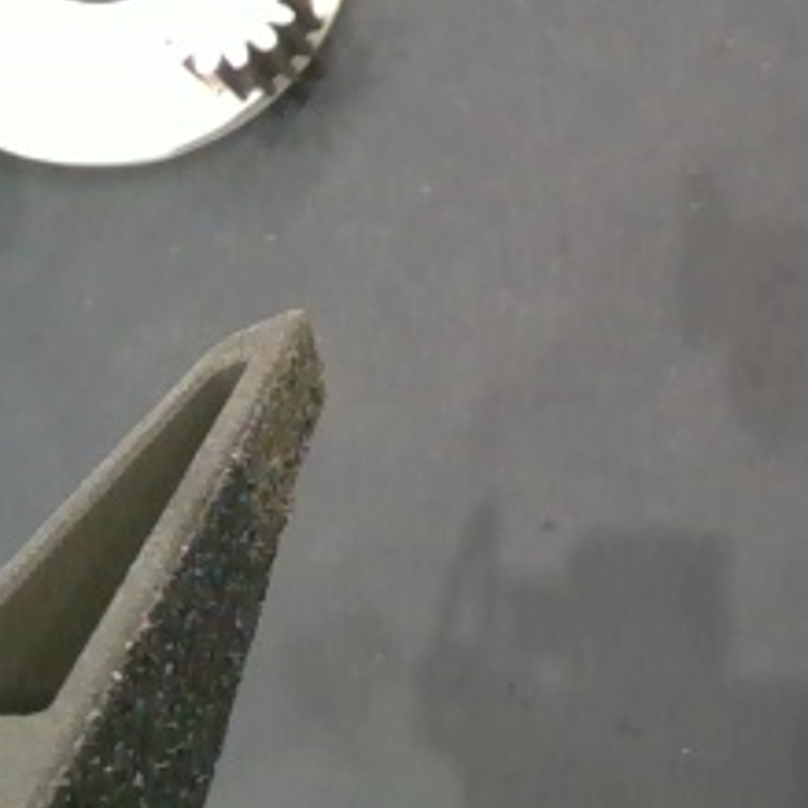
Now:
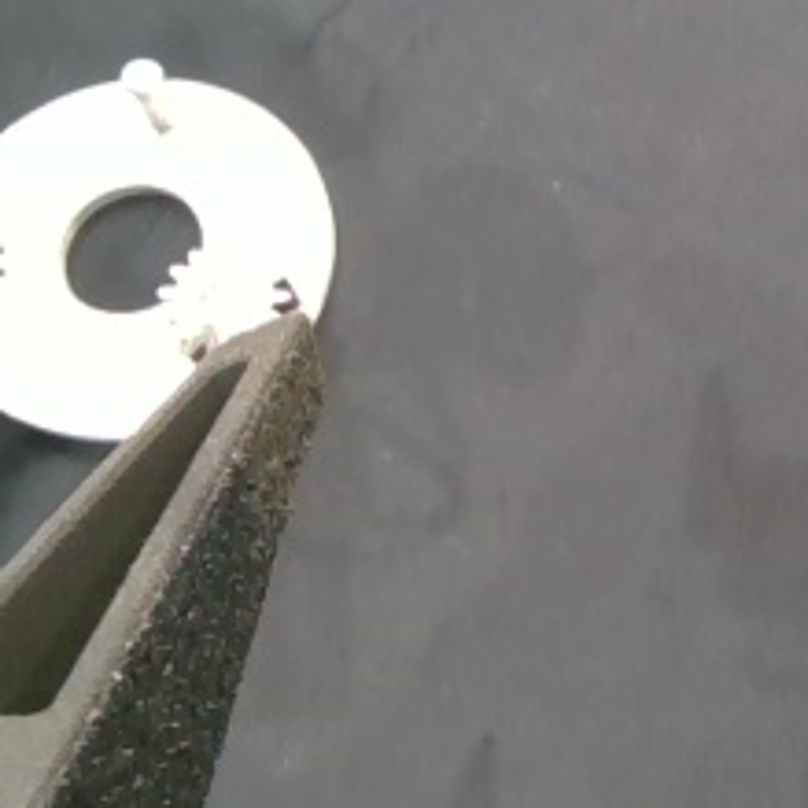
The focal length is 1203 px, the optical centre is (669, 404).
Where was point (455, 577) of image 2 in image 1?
[509, 337]
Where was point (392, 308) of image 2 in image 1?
[427, 2]
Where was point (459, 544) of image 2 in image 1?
[513, 298]
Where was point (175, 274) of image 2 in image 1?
out of view
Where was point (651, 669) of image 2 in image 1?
[737, 451]
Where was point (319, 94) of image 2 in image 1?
out of view
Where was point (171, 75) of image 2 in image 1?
out of view
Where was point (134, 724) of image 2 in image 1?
on the gripper
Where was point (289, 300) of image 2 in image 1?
out of view
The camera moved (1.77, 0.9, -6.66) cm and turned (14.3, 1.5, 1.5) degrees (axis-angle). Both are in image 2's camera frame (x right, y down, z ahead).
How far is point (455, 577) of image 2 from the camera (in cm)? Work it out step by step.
Same point in image 1: (509, 337)
Lens distortion: small
With the camera's turn undone = (509, 337) rotated by (-14.3, -1.5, -1.5) degrees = (476, 645)
Disparity in y = 645 - 577 = 68 px
Pixels from centre = 645 - 404 = 241 px
Depth = (focal length * move down - pixels from centre * move ahead) / disparity = (1203 * 0.9 - 241 * (-6.66)) / 68 = (1082.7 - (-1605.06)) / 68 = 2687.76 / 68 = 39.5 cm
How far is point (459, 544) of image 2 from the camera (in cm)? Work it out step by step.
Same point in image 1: (513, 298)
Lens distortion: small
With the camera's turn undone = (513, 298) rotated by (-14.3, -1.5, -1.5) degrees = (480, 605)
Disparity in y = 605 - 544 = 61 px
Pixels from centre = 605 - 404 = 201 px
Depth = (focal length * move down - pixels from centre * move ahead) / disparity = (1203 * 0.9 - 201 * (-6.66)) / 61 = (1082.7 - (-1338.66)) / 61 = 2421.36 / 61 = 39.7 cm
